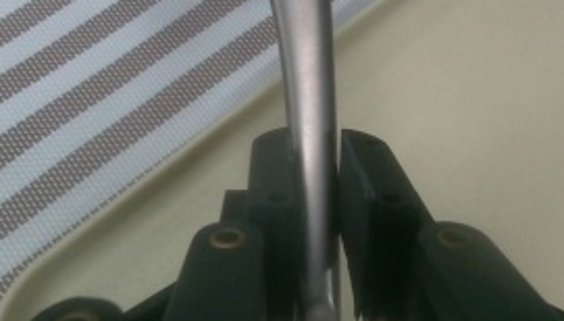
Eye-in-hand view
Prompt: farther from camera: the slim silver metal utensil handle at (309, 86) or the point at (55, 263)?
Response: The point at (55, 263).

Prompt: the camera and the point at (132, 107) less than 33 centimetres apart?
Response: Yes.

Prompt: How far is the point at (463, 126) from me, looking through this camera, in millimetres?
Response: 172 millimetres.

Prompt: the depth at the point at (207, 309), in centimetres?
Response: 5.7 centimetres.

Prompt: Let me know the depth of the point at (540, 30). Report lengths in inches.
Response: 7.3 inches.

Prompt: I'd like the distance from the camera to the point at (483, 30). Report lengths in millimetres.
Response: 183 millimetres.

